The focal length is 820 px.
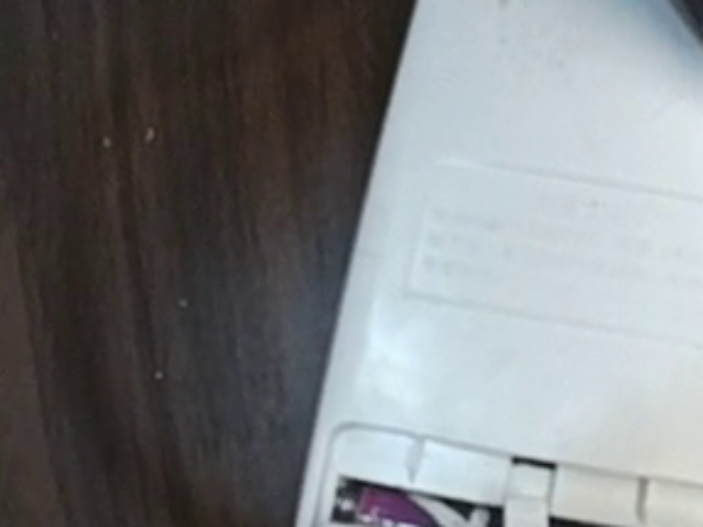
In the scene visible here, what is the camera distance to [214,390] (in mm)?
123

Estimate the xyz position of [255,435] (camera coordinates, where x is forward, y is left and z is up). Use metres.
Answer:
(0.120, 0.014, -0.025)

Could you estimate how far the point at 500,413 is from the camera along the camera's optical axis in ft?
0.309

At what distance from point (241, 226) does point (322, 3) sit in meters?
0.040

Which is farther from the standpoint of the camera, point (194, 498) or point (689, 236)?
point (194, 498)

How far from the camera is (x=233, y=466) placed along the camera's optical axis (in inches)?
4.70

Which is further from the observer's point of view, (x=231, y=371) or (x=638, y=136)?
(x=231, y=371)

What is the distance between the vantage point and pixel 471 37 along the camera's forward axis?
0.105 metres

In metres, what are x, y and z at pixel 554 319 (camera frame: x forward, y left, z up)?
(0.095, -0.024, -0.007)

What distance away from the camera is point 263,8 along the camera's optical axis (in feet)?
0.450

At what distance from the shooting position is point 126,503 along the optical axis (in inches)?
4.82

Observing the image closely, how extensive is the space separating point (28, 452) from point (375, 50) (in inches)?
3.42

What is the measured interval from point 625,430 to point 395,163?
0.044 meters

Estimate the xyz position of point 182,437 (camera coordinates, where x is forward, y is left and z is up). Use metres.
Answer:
(0.123, 0.026, -0.026)

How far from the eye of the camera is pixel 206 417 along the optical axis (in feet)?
0.401

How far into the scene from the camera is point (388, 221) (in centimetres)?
10.3

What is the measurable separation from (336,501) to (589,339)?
36mm

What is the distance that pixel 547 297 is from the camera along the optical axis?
95 millimetres

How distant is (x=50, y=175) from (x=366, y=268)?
0.227 ft

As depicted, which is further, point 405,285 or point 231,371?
point 231,371
